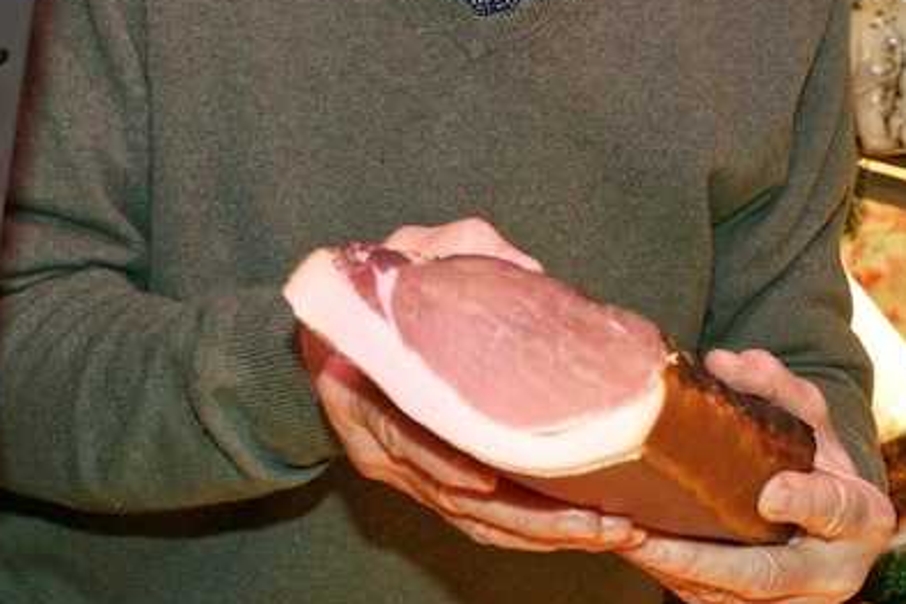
Prompt: The point at (366, 159) — depth? Answer in a sentence.
Response: Along the camera's viewing axis, the point at (366, 159) is 5.4 feet out.

Prompt: The cured meat at (555, 386) — depth? Answer in a sentence.
Response: Along the camera's viewing axis, the cured meat at (555, 386) is 4.5 feet out.

Prompt: The point at (316, 180) — depth? Answer in a sentence.
Response: Along the camera's viewing axis, the point at (316, 180) is 5.4 feet out.

Prompt: The point at (90, 180) — depth? Answer in a sentence.
Response: Along the camera's viewing axis, the point at (90, 180) is 5.3 feet out.

Prompt: The point at (26, 368) — depth? Answer in a sentence.
Response: Along the camera's viewing axis, the point at (26, 368) is 5.1 feet out.

Prompt: how far is it the point at (26, 368) to the cured meat at (555, 386)
Answer in a sentence.
Response: Measured point to point, the point at (26, 368) and the cured meat at (555, 386) are 1.1 feet apart.

Prompt: how far between the point at (366, 159) and the point at (90, 180)
Answer in a sentence.
Response: As the crow flies, the point at (366, 159) to the point at (90, 180) is 0.5 feet.

